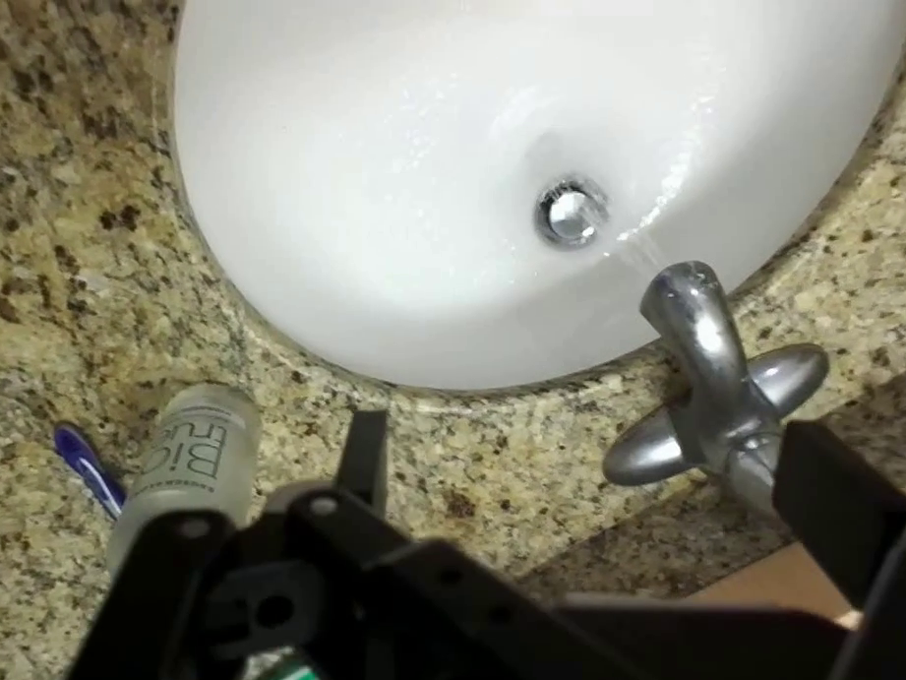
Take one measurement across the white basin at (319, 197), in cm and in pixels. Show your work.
True size ≈ 37.6 cm
Edges: (185, 195), (823, 195)
Apparent size = 823 − 185 = 638 px
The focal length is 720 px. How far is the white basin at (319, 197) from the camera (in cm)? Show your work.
Distance from the camera = focal length × true size / apparent size = 720 × 37.6 / 638 = 42.4 cm
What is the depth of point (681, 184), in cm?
46.0
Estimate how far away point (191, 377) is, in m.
0.42
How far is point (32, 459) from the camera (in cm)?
42.9
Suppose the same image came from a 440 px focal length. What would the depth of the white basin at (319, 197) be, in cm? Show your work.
Distance from the camera = focal length × true size / apparent size = 440 × 37.6 / 638 = 25.9 cm
